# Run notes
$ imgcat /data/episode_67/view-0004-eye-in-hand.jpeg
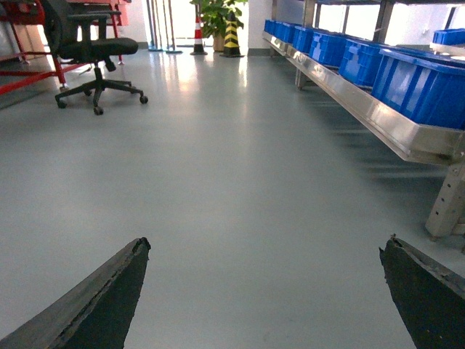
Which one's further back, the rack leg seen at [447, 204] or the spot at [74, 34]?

the spot at [74, 34]

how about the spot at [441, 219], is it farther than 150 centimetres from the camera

no

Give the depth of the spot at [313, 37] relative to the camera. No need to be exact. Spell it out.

one hundred ninety-six centimetres

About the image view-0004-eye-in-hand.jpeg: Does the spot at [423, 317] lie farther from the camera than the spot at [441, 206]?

no

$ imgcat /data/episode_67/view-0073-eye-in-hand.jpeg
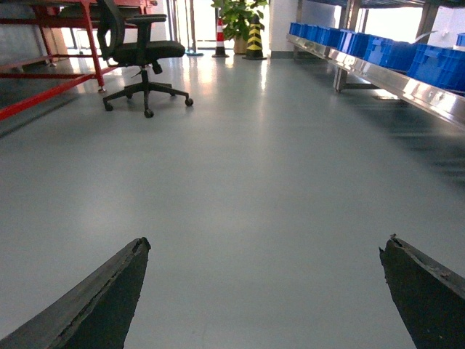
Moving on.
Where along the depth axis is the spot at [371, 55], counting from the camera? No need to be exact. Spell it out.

one hundred seventy-nine centimetres

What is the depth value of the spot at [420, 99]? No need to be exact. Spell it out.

one hundred thirty centimetres

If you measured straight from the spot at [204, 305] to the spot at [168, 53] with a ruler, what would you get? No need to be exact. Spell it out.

one hundred seventy-seven centimetres

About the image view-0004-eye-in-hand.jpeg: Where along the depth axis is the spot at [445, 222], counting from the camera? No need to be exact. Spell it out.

ninety centimetres

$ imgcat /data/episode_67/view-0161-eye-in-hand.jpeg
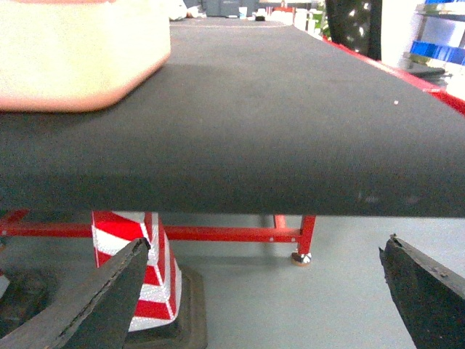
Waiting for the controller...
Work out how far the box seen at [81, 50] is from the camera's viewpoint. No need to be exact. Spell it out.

twenty-three centimetres

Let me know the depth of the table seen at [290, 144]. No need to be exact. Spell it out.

twenty-seven centimetres

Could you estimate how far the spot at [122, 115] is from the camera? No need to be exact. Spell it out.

twenty-nine centimetres

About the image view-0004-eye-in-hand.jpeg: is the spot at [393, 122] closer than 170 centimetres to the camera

yes

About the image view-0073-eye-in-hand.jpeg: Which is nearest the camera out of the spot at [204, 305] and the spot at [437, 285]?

the spot at [437, 285]

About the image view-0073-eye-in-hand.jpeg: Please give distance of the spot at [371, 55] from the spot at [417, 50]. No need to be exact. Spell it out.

forty centimetres

